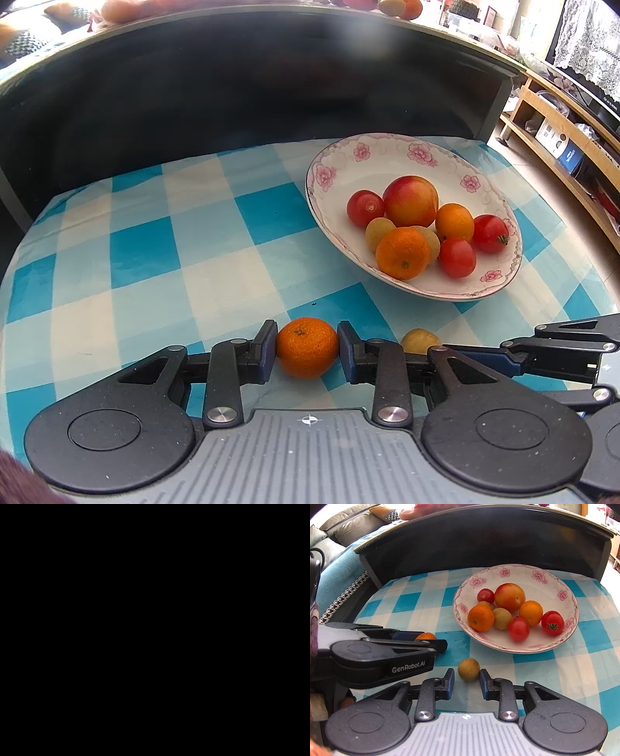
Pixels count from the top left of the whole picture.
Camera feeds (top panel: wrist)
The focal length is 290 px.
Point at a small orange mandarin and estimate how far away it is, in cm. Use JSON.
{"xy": [307, 346], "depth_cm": 13.3}
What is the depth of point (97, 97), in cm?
16.5
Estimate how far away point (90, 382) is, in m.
0.128
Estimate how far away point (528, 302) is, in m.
0.194
